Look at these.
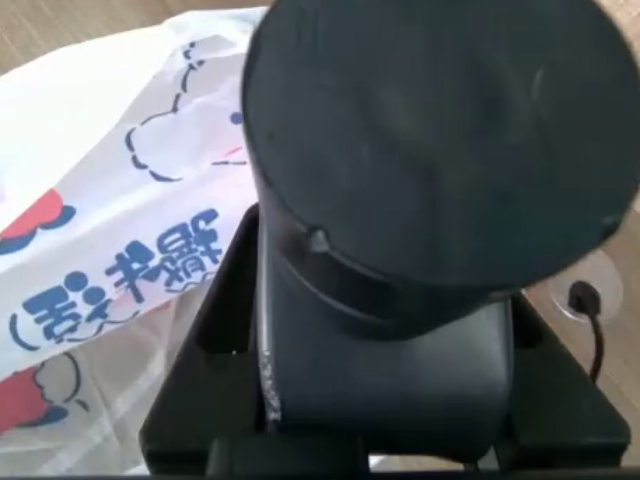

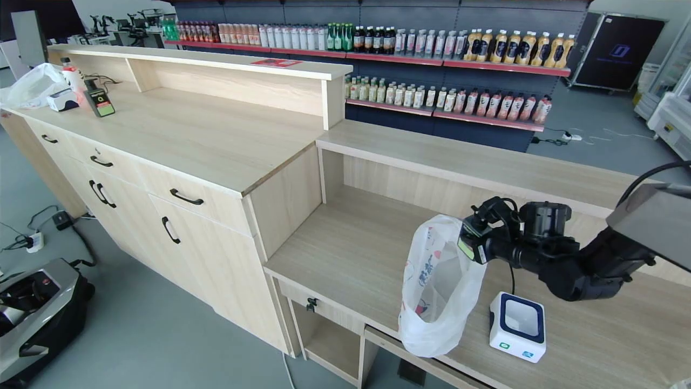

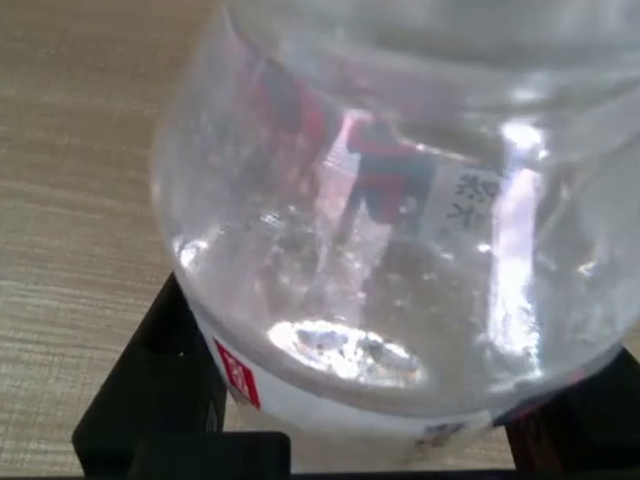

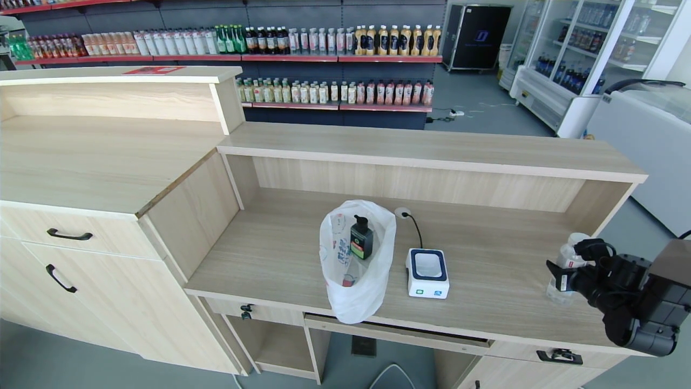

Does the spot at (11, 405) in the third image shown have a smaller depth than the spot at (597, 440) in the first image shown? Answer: no
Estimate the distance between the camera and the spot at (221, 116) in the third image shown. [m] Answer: 0.236 meters
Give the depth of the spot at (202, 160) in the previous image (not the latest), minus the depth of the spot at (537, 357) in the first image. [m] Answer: 0.138 meters
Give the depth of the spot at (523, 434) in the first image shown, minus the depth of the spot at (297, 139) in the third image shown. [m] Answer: -0.160 meters
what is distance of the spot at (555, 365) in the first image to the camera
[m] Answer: 0.086 meters
